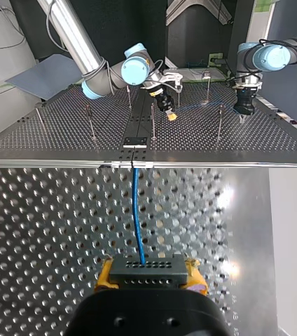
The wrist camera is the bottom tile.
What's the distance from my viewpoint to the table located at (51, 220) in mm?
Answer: 263
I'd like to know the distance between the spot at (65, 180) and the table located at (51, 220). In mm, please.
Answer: 53
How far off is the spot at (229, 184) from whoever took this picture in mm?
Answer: 252
